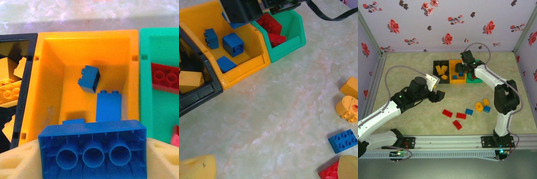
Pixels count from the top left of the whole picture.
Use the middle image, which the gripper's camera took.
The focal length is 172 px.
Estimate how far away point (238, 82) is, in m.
0.341
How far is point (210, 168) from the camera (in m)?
0.088
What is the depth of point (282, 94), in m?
0.379
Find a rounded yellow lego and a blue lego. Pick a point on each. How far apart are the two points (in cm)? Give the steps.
Rounded yellow lego: pixel (352, 108), depth ≈ 35.6 cm
Blue lego: pixel (343, 141), depth ≈ 33.0 cm
Gap in the image plane ≈ 6.7 cm
Depth gap = 35.6 - 33.0 = 2.6 cm
Straight-line distance = √(gap in the image plane² + depth gap²) = √(6.7² + 2.6²) = 7.2 cm
